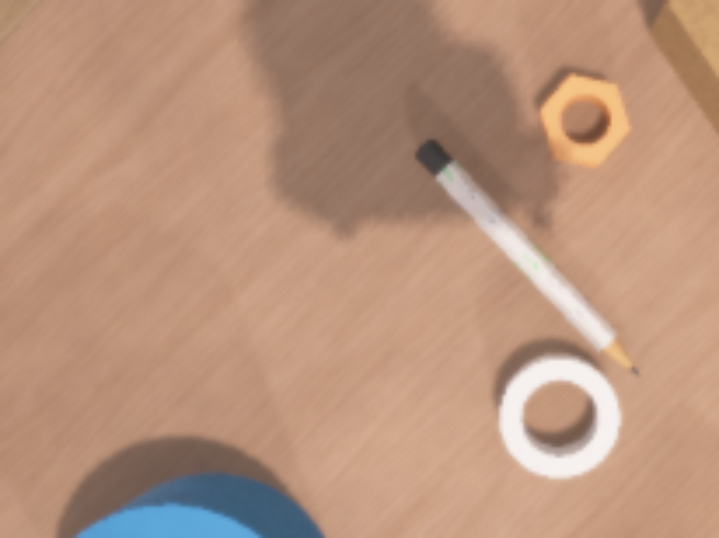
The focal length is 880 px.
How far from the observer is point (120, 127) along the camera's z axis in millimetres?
400

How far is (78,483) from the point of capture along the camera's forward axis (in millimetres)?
407

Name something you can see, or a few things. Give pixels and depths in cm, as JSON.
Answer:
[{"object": "pencil", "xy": [521, 249], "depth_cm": 35.8}, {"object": "nut", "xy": [602, 103], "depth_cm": 34.9}]

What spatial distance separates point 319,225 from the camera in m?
0.385

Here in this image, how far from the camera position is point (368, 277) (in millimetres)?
381

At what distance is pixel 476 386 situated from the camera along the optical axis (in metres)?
0.373
